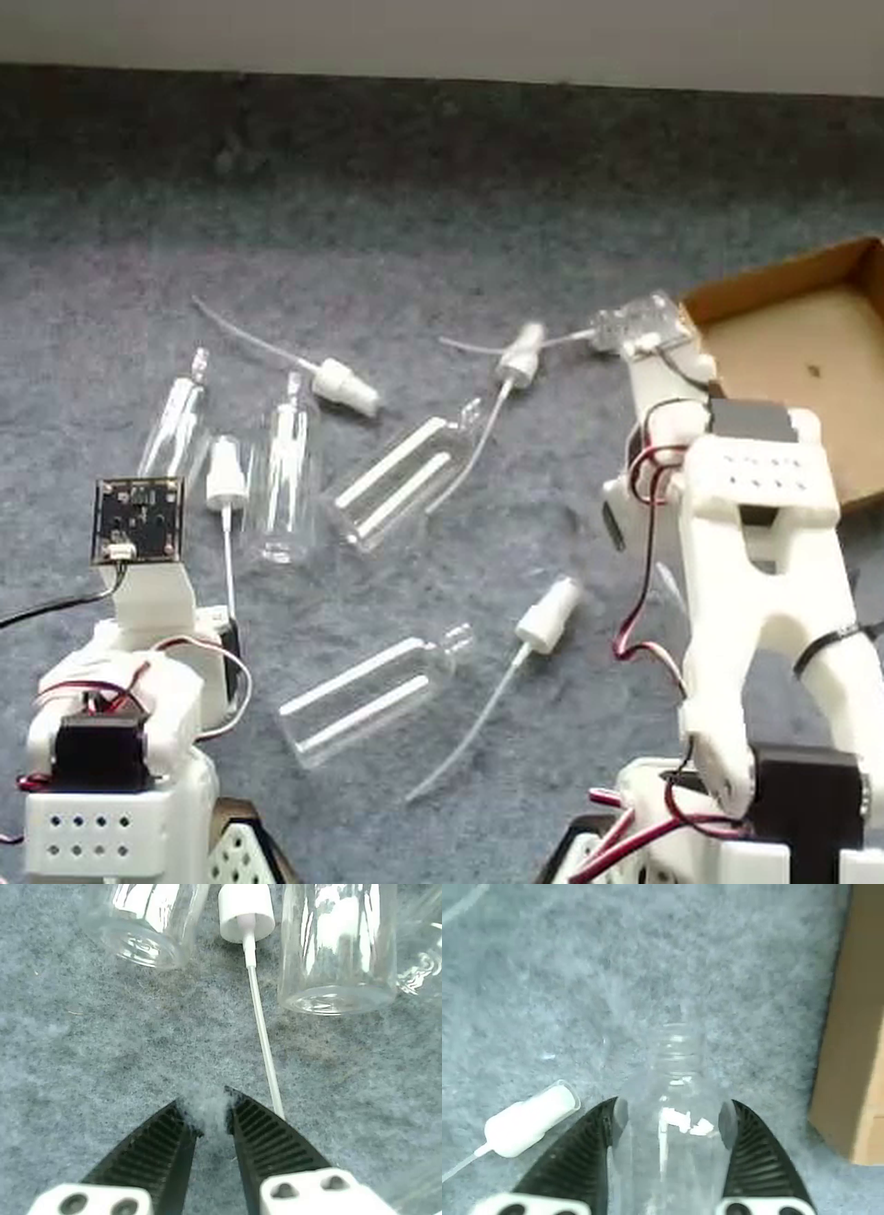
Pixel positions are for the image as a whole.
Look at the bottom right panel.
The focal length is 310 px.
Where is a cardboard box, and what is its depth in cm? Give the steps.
Position in the image: (857, 1022)
Endpoints: (845, 925), (845, 1158)
Apparent span = 1158 − 925 = 233 px
True span ≈ 10.2 cm
Distance = focal length × true span / apparent span = 310 × 10.2 / 233 = 13.6 cm
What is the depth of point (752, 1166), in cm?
9.1
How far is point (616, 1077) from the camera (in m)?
0.16
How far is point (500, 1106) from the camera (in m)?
0.16
